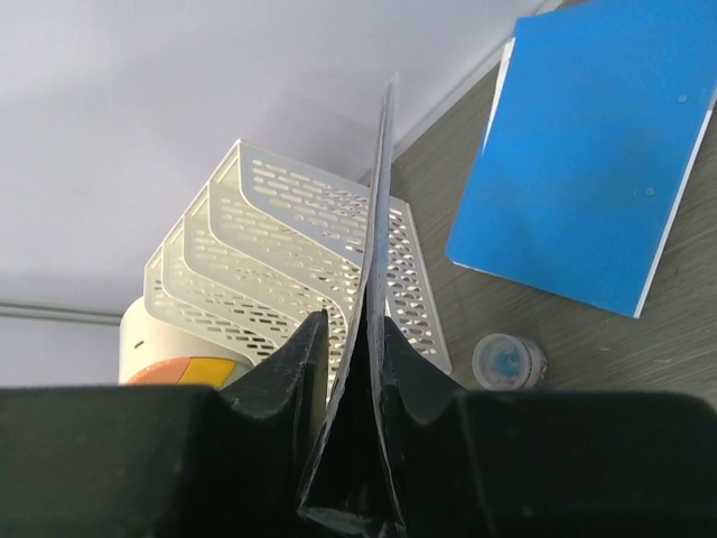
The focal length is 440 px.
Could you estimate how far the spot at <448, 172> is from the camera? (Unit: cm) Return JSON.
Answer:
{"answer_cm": 60.5}
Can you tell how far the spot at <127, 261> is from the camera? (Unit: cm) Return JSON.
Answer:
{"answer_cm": 84.8}
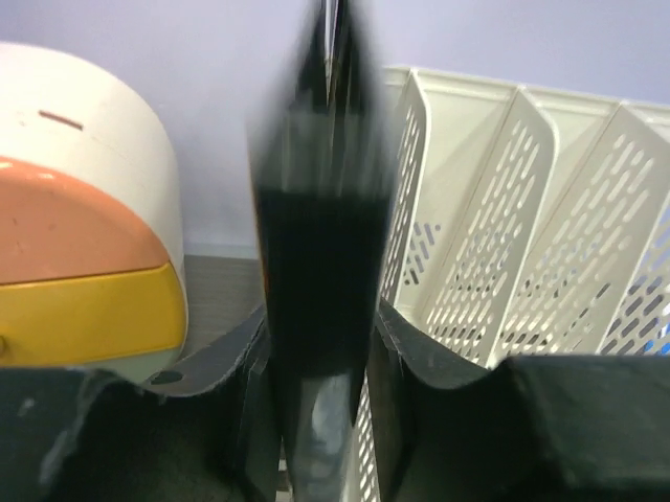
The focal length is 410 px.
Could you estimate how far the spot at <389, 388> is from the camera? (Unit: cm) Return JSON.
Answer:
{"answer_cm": 8.7}
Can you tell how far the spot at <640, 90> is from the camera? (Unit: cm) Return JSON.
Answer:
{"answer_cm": 42.6}
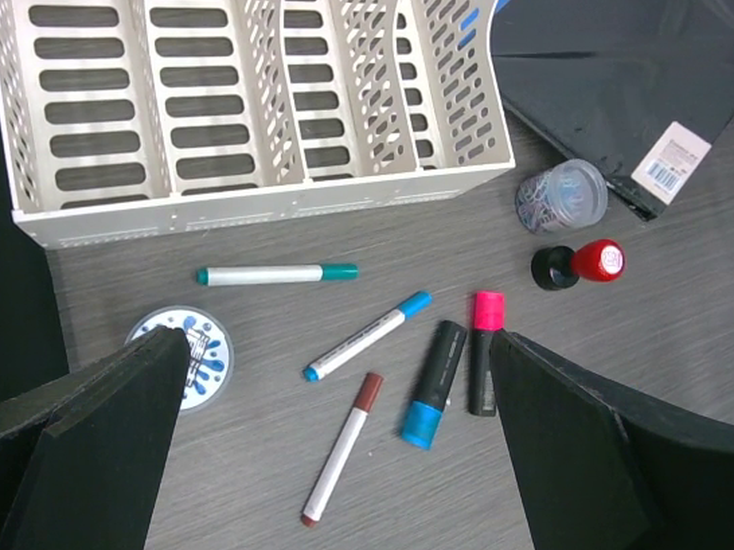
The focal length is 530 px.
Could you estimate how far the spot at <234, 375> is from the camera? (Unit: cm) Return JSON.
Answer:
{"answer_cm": 38.3}
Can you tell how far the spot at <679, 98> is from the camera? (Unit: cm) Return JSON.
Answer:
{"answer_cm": 50.8}
